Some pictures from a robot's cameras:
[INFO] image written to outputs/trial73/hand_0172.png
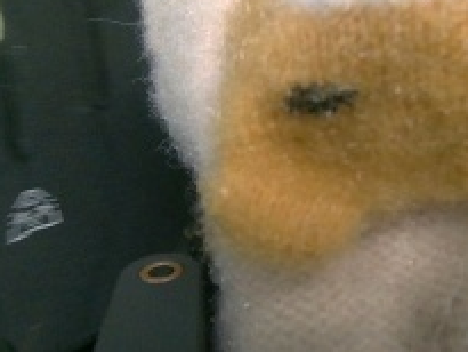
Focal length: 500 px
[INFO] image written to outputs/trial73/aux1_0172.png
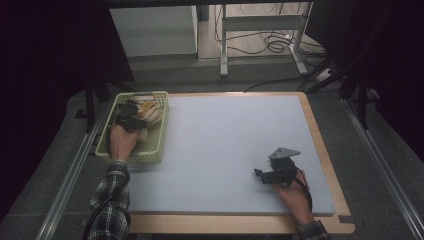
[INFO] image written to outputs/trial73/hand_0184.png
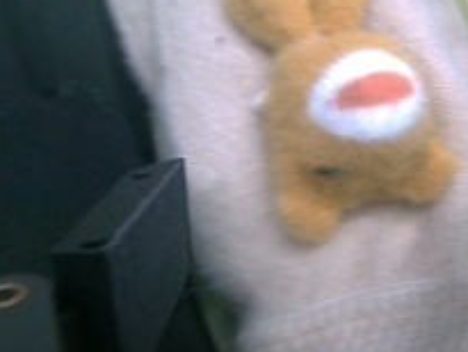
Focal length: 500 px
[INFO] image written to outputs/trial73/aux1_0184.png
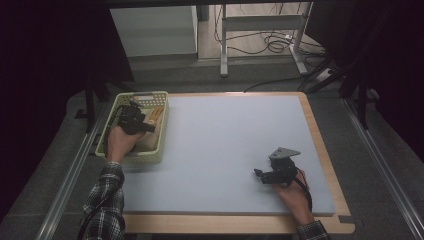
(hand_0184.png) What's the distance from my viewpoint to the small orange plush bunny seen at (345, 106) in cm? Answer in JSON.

{"estimate_cm": 9.7}

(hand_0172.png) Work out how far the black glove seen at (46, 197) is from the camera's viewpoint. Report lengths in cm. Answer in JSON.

{"estimate_cm": 14.3}

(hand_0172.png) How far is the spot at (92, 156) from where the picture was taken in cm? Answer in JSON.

{"estimate_cm": 14.5}

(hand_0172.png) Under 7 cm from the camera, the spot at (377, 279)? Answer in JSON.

{"estimate": true}

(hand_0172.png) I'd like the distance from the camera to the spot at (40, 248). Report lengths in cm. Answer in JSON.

{"estimate_cm": 13.9}

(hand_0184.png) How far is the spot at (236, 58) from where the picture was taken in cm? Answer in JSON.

{"estimate_cm": 12.1}

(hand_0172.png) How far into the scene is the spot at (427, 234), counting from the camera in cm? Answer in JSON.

{"estimate_cm": 5.7}

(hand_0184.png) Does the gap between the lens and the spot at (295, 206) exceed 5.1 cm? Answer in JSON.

{"estimate": true}

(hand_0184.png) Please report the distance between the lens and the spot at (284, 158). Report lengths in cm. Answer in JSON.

{"estimate_cm": 10.6}

